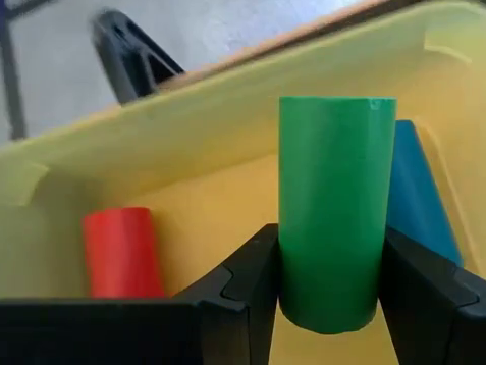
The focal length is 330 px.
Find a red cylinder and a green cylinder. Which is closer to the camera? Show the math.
Red cylinder: pixel (121, 252), depth ≈ 14.9 cm
Green cylinder: pixel (334, 206), depth ≈ 7.7 cm
Comparison: 7.7 < 14.9
Closer to the camera: green cylinder
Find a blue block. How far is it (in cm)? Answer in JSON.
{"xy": [419, 197], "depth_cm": 12.6}
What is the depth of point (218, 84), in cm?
11.6
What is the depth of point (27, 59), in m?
1.30
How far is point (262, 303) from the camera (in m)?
0.07
